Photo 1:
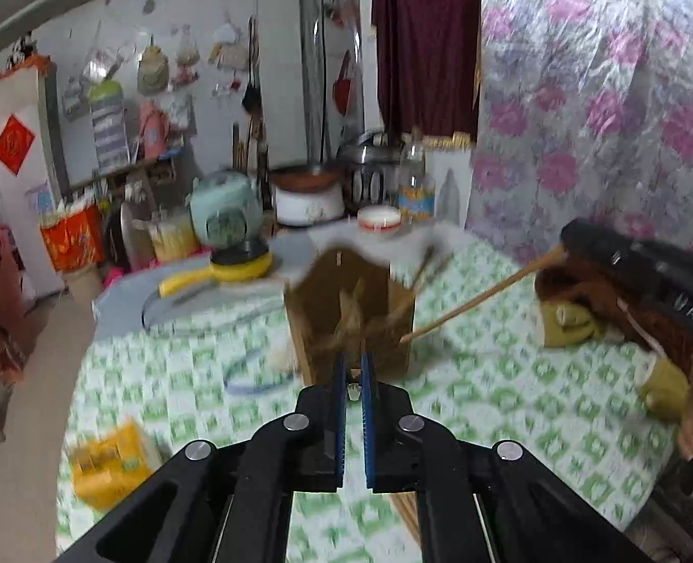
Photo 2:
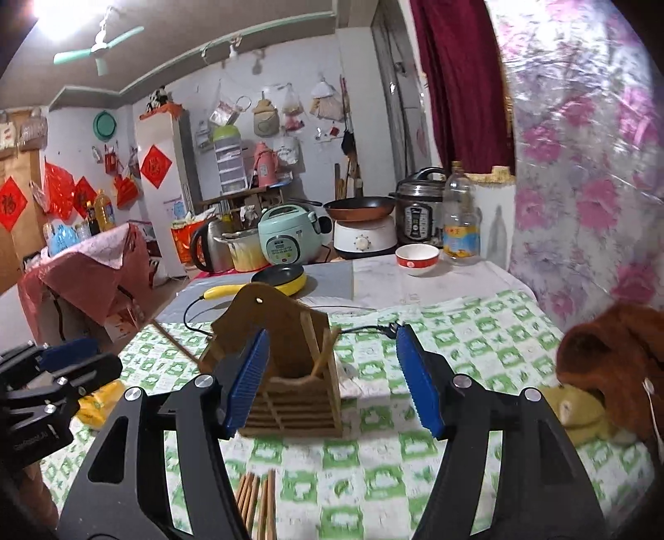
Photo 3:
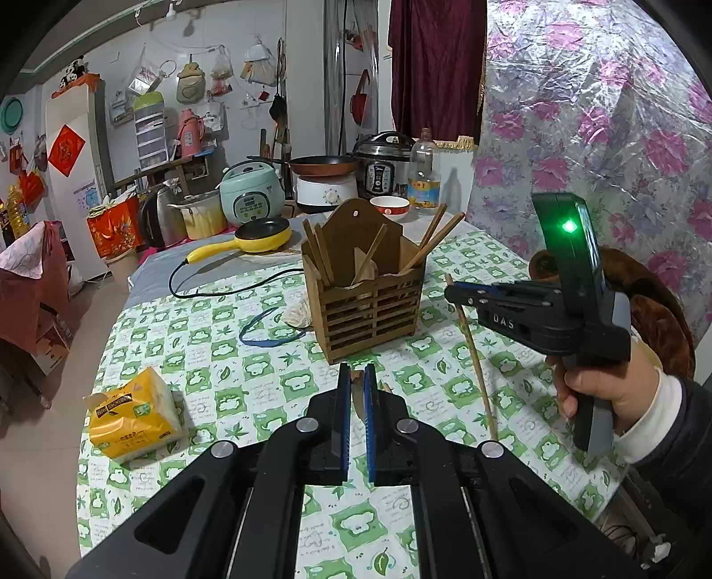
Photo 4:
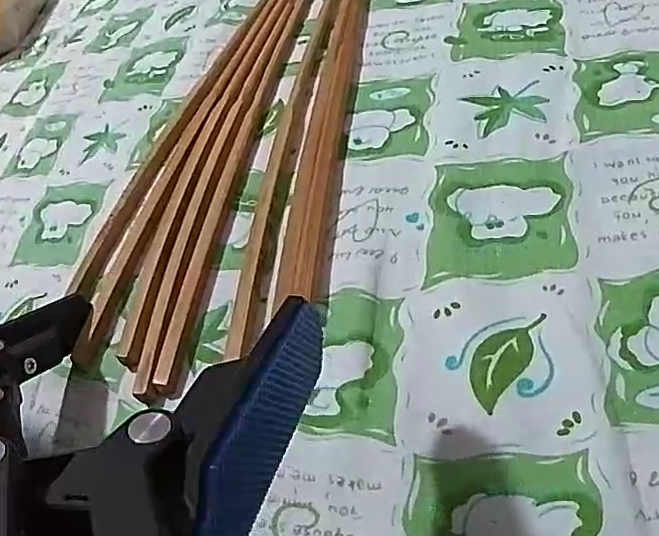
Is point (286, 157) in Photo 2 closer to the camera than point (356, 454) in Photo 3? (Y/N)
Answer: N.
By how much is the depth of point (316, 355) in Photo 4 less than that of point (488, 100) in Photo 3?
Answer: 436 millimetres.
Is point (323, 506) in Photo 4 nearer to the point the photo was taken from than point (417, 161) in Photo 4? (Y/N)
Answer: Y.
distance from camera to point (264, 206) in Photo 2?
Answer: 2048 millimetres.
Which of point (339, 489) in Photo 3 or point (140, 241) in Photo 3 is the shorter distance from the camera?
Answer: Point (339, 489) in Photo 3.
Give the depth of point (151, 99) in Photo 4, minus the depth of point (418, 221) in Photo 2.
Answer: -513 millimetres.
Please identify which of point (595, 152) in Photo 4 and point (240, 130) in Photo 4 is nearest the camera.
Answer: Point (595, 152) in Photo 4.
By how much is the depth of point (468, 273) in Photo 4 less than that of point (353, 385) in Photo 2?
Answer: 176 millimetres.
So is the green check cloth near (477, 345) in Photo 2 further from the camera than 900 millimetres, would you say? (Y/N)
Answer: N.
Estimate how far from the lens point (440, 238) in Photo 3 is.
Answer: 302 millimetres.
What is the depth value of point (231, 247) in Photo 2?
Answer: 935 millimetres.
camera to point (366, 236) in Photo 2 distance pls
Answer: 812 millimetres.
